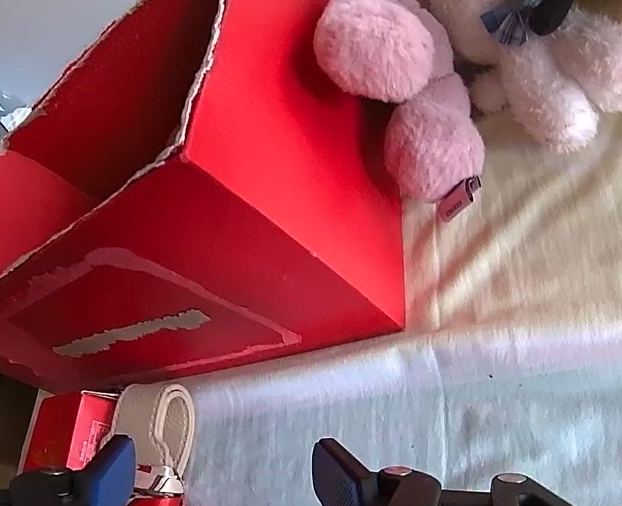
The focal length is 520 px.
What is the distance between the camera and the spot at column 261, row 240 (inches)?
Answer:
The camera is 6.1in from the spot at column 261, row 240.
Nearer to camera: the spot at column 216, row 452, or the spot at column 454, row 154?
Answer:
Closer: the spot at column 454, row 154
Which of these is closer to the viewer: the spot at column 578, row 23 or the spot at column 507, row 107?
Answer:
the spot at column 578, row 23
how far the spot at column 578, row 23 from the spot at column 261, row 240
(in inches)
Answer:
It's about 5.5in.
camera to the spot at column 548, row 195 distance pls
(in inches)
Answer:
About 7.3in from the camera.
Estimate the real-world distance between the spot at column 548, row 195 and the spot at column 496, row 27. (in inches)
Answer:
Just about 2.7in.
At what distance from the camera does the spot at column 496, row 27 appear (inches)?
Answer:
I'd estimate 7.4in.
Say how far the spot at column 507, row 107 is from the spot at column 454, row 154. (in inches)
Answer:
It's about 2.6in.
